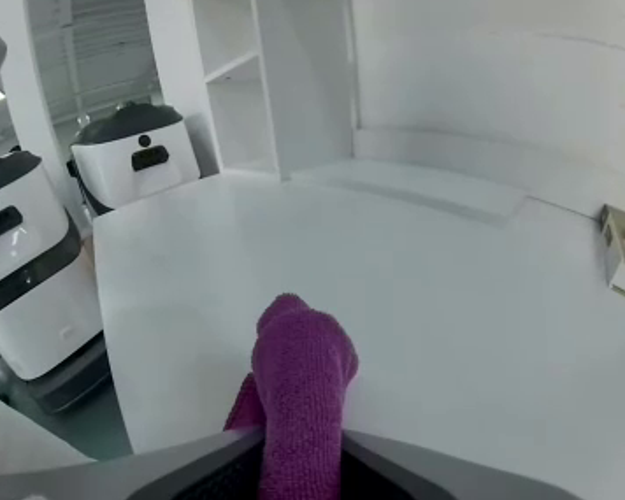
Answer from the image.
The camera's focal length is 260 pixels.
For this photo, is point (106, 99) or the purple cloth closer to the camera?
The purple cloth.

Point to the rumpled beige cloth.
No rumpled beige cloth in view.

